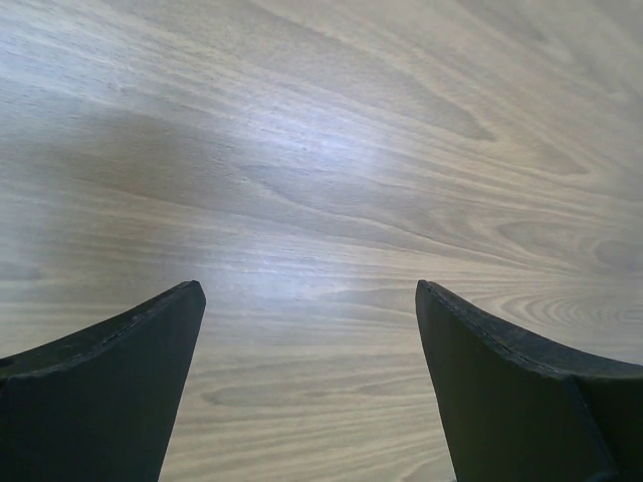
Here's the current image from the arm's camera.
Operator: Seen from the camera, which is farther off, the spot at pixel (464, 97) or the spot at pixel (553, 327)?
Robot: That's the spot at pixel (553, 327).
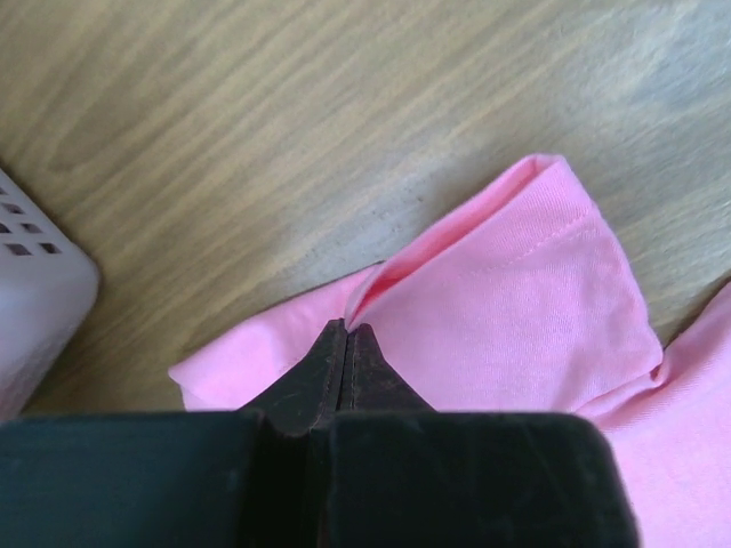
Operator: Seen from the camera, which is farther off, the spot at pixel (667, 77) or the spot at pixel (313, 167)?
Robot: That's the spot at pixel (313, 167).
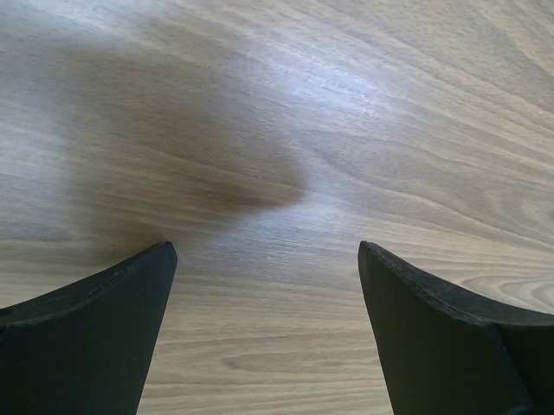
Operator: Seen from the camera, which is farther off, the spot at pixel (473, 159) or the spot at pixel (1, 281)?
Robot: That's the spot at pixel (473, 159).
